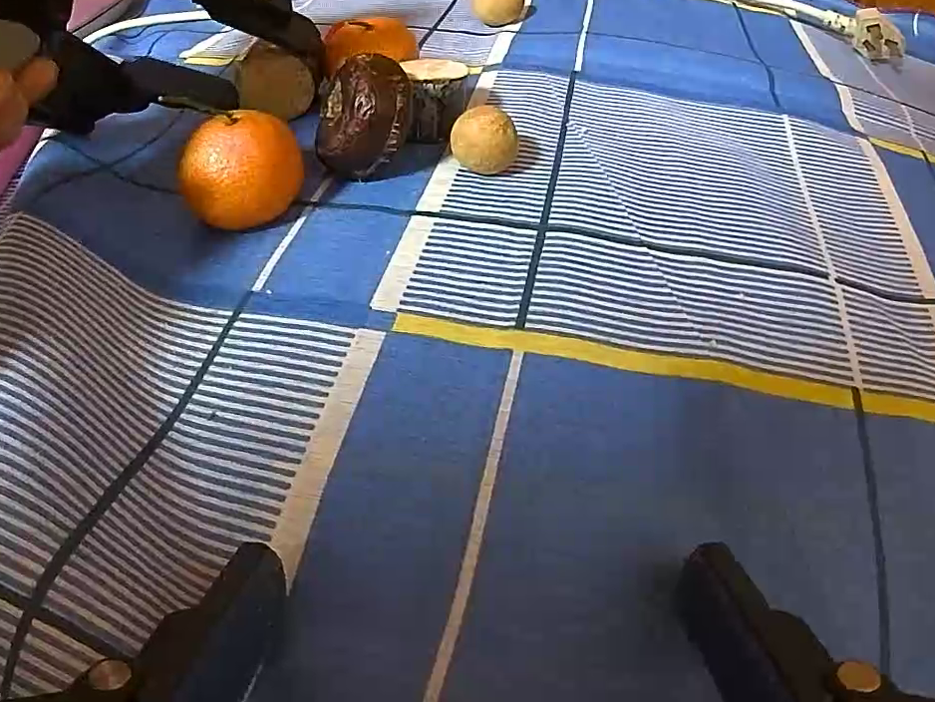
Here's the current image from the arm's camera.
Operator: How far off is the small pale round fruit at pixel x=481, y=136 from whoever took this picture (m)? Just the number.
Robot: 0.184
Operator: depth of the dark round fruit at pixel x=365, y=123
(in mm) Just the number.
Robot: 177
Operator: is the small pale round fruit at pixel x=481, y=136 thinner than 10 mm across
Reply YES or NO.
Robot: NO
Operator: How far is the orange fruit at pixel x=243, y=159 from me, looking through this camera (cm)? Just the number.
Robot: 16.3
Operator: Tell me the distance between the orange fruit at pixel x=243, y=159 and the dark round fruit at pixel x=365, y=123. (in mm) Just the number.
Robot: 40
